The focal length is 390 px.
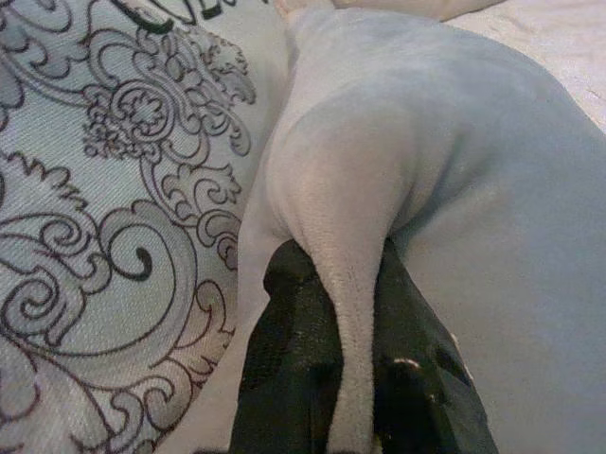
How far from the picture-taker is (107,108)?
16.5 centimetres

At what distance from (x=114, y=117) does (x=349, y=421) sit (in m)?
0.160

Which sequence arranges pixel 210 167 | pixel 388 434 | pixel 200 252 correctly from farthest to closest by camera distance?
pixel 210 167 → pixel 200 252 → pixel 388 434

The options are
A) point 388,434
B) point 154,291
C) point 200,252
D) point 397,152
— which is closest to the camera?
point 388,434

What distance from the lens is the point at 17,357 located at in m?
0.108

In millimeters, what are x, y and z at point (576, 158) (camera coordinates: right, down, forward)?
(83, -22, 120)

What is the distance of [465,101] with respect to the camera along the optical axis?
0.109m

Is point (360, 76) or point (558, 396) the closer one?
point (558, 396)

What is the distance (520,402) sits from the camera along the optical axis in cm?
7.7

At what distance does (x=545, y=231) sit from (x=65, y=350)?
14.2 cm

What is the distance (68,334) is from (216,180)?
0.099m

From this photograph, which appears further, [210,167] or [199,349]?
[210,167]

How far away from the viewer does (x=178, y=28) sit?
0.717 feet

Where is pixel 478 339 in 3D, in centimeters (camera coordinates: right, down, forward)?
(3.8, 2.4, 8.6)

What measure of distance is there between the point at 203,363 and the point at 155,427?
2.7 centimetres

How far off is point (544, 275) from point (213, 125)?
173 mm

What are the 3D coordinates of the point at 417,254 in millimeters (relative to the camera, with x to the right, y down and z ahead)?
(28, 7, 100)

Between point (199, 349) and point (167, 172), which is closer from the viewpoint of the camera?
point (199, 349)

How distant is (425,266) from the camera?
0.327 ft

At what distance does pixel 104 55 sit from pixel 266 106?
0.100 metres

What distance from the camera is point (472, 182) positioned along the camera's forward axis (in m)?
0.105

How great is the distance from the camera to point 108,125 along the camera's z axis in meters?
0.163

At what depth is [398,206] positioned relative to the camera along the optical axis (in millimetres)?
85
